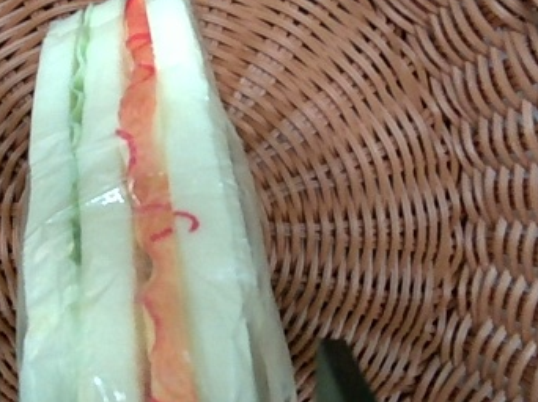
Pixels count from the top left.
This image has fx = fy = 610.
Left of the end effector or right of it, where's the basket at (453,11)?
(A) right
(B) left
A
How far apart are the jaw tips and the sandwich at (147,278)?
(A) 2.3 centimetres
(B) 4.4 centimetres
B
Still short of the basket at (453,11) after the jaws advance 6 centimetres straight ahead?
(A) No
(B) Yes
A
